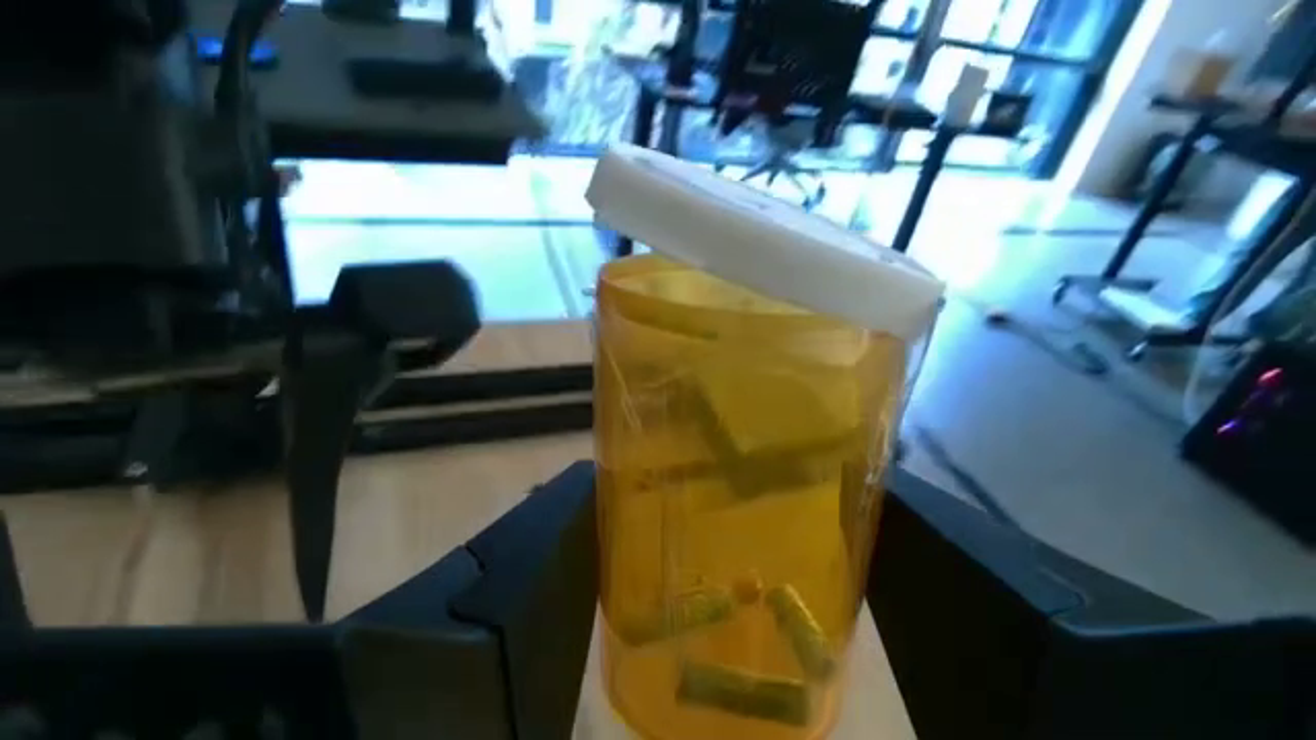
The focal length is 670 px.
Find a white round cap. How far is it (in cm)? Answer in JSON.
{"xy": [743, 235], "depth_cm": 7.5}
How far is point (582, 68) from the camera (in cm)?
339.4
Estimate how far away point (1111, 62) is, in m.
4.227
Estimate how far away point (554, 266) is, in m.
2.742
